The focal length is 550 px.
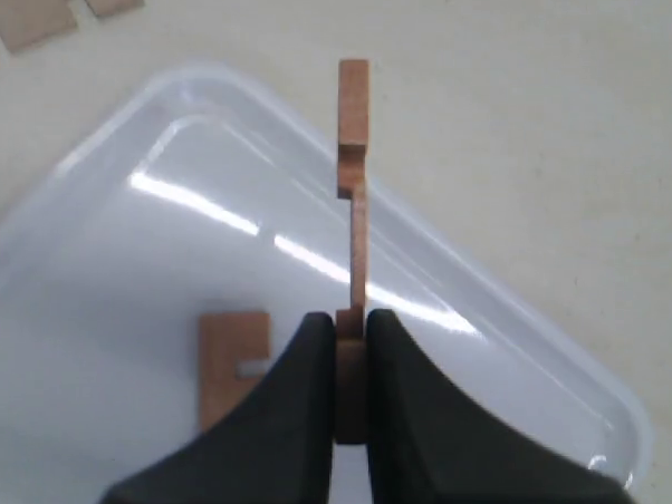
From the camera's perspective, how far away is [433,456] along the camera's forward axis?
0.210ft

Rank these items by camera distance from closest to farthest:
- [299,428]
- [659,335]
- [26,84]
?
[299,428] < [26,84] < [659,335]

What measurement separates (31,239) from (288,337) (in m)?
0.099

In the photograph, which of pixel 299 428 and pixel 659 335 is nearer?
pixel 299 428

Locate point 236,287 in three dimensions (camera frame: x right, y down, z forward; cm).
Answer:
(-3.8, 1.3, 21.2)

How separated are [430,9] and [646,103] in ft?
0.374

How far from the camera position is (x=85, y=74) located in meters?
0.202

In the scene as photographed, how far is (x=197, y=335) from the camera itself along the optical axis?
0.683 feet

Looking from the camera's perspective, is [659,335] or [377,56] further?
[659,335]

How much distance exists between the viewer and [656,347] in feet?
0.844

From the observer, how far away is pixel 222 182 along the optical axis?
21.3 centimetres

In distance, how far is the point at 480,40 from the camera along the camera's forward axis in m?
0.242

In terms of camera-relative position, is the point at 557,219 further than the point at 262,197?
Yes

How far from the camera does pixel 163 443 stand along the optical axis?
0.669 ft

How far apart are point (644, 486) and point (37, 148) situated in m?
0.289

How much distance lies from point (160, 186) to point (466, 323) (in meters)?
0.136

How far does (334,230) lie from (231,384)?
0.071 meters

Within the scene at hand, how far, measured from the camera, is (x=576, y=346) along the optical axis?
0.800ft

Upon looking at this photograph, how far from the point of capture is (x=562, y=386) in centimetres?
24.4

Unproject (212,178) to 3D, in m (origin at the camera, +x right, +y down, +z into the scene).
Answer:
(-0.048, -0.028, 0.212)

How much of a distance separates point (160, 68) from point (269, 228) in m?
0.074

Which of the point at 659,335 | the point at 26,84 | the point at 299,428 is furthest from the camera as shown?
the point at 659,335

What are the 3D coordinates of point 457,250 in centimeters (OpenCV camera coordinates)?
(5.1, -0.1, 23.1)
